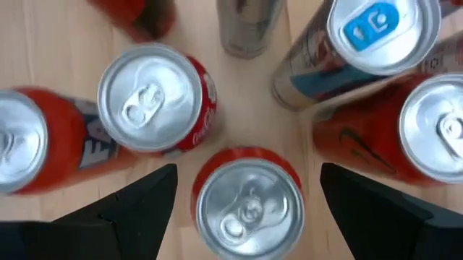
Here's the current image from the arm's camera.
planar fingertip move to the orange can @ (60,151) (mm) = 102 to the left; 1 up
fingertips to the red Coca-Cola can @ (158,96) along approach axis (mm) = 21
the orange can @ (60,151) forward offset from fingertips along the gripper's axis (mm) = 18
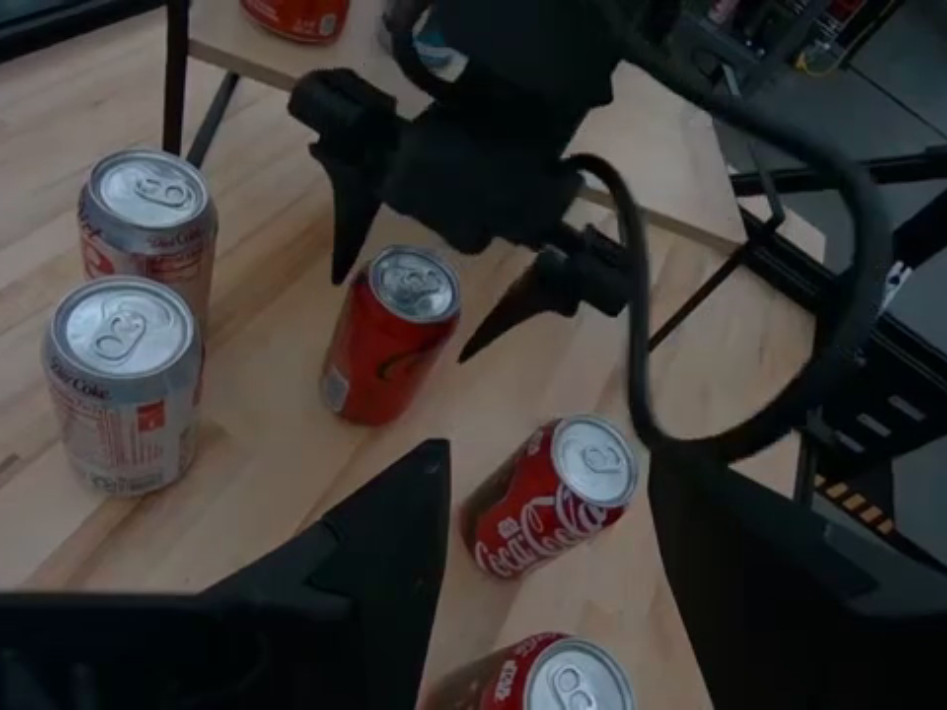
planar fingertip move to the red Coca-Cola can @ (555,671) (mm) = 15 to the right; 162 down
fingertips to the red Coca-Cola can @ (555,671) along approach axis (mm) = 114
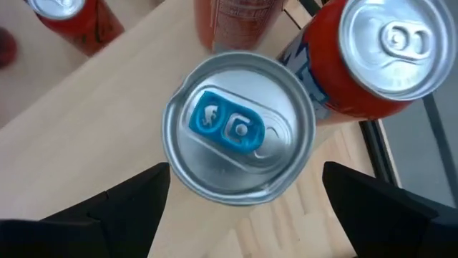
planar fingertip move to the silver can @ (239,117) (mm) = 5 to the left; 25 up
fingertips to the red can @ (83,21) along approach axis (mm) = 161
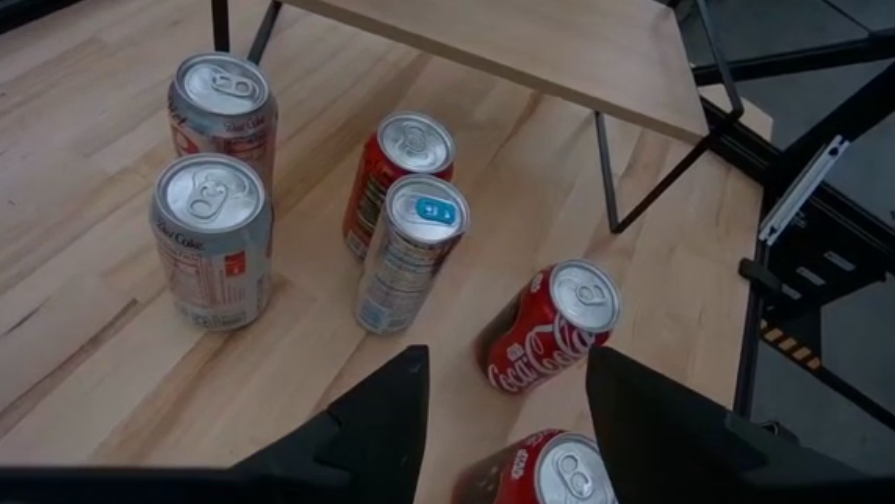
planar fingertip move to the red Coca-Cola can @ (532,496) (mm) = 25 to the right; 137 down
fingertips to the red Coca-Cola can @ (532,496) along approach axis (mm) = 111
